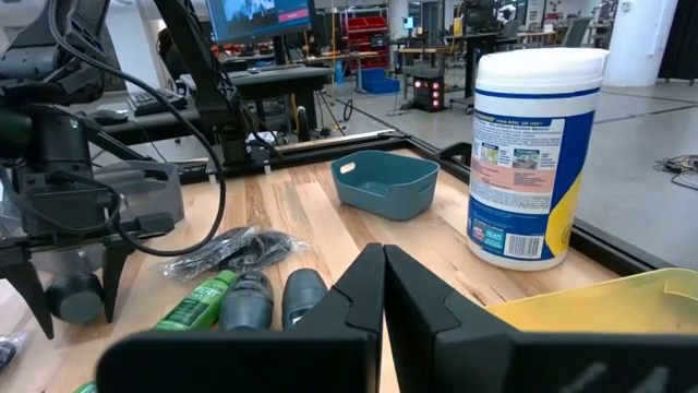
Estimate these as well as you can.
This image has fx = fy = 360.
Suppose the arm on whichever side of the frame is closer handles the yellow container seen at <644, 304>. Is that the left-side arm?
no
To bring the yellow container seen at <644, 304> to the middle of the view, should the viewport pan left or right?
right
